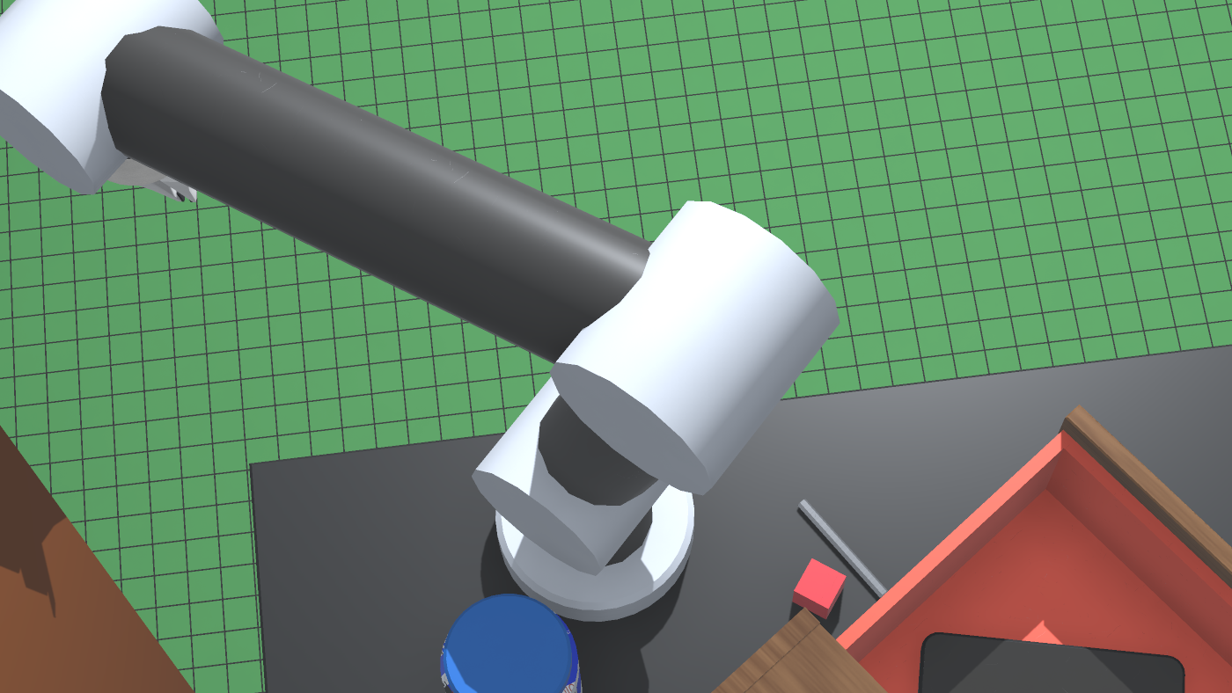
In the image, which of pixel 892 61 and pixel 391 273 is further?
pixel 892 61

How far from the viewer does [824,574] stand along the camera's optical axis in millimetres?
1594

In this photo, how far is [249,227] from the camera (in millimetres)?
2610

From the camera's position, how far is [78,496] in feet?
8.207

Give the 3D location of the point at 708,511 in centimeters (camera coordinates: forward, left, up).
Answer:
(163.8, -6.1, -10.9)

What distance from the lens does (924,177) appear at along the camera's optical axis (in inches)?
102.99

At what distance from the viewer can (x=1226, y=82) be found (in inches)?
104.37

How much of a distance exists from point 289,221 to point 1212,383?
0.701 metres

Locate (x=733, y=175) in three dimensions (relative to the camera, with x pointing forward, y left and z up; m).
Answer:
(2.621, -0.124, 0.181)

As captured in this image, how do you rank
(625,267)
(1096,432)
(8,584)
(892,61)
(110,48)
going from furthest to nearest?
(892,61)
(8,584)
(1096,432)
(110,48)
(625,267)

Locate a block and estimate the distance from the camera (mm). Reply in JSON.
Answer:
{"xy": [818, 588], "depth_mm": 1591}

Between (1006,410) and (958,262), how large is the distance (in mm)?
932

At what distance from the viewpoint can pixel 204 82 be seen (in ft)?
4.168

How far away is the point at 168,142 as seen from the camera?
4.185 ft

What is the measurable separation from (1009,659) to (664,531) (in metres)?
0.250

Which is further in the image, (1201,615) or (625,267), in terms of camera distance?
(1201,615)

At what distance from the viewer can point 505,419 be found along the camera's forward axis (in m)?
2.523

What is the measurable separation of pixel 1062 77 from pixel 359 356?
80.7 cm
